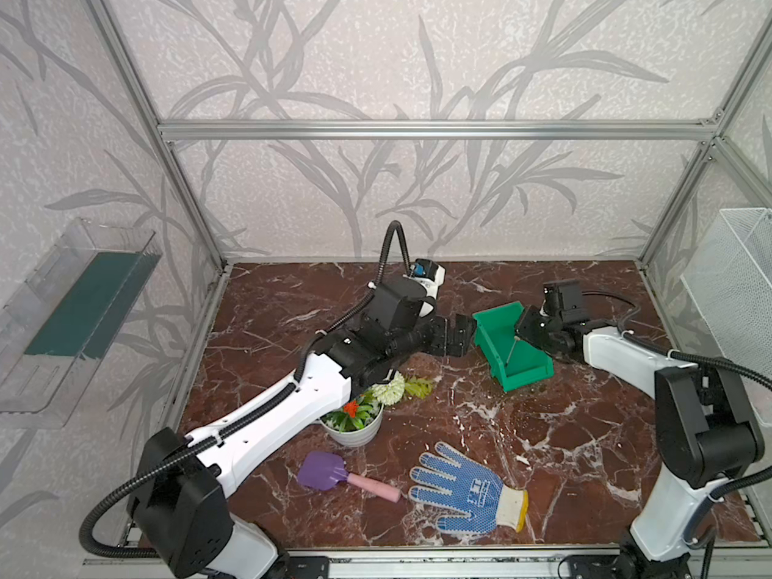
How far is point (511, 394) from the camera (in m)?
0.98
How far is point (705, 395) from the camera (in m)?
0.55
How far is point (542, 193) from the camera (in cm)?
112.9
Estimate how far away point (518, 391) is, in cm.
98.3
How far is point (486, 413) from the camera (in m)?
0.95
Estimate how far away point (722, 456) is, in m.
0.50
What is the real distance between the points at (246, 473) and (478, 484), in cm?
51.5
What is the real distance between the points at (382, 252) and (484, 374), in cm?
52.0
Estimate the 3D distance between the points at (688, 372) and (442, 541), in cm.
50.7
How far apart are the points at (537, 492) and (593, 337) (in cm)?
34.8
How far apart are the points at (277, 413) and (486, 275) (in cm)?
82.3
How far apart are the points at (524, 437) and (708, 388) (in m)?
0.43
